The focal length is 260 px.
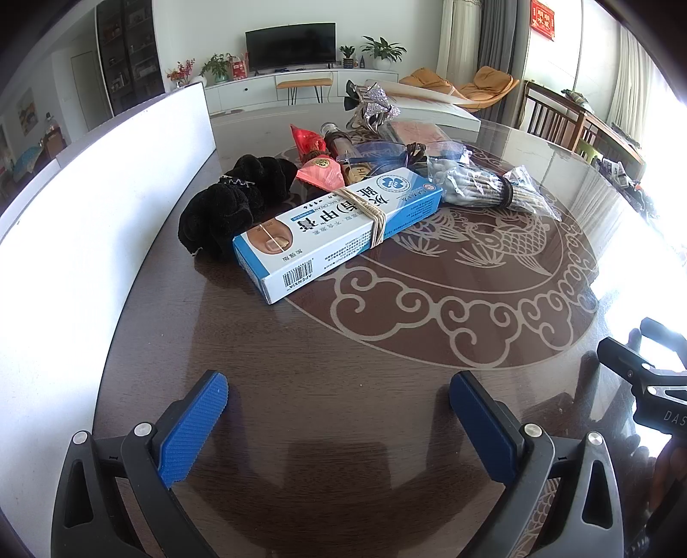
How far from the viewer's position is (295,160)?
0.245 meters

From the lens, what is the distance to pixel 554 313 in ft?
0.442

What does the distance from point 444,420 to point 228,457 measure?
0.098m

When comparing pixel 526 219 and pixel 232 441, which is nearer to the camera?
pixel 232 441

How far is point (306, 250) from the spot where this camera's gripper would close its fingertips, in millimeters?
61

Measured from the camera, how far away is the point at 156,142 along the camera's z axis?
0.146 meters

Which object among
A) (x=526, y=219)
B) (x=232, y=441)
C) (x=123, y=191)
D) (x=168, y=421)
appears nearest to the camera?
(x=168, y=421)

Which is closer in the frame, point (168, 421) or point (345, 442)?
point (168, 421)

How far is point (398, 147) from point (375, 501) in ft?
0.786

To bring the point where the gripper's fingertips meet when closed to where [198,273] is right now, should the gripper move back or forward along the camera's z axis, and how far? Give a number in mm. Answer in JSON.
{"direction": "forward", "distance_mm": 24}

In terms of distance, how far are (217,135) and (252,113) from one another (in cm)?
11.8

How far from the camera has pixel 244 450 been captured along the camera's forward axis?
9.6cm

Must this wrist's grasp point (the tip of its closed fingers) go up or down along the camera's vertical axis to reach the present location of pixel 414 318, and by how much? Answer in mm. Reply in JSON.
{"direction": "up", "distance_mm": 24}

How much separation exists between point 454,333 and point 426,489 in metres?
0.080

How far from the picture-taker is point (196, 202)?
137 mm

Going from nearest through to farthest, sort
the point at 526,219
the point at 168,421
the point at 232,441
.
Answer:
the point at 168,421, the point at 232,441, the point at 526,219

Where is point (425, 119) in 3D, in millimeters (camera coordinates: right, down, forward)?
(146, -295, 345)

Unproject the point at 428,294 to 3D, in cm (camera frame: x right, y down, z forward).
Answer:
(5.2, -0.2, 14.4)

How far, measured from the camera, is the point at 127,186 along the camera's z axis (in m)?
0.124

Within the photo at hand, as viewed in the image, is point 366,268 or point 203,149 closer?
point 366,268

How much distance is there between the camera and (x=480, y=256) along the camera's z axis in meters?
0.163

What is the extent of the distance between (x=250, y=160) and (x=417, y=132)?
0.756ft

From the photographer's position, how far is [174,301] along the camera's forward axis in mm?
142

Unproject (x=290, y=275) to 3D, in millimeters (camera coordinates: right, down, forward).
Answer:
(-23, -11, 131)

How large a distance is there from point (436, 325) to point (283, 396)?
85mm

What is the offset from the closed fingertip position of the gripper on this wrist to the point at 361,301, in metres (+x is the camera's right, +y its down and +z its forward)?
(0.014, -0.033, 0.011)

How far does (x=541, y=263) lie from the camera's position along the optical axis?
6.37 inches
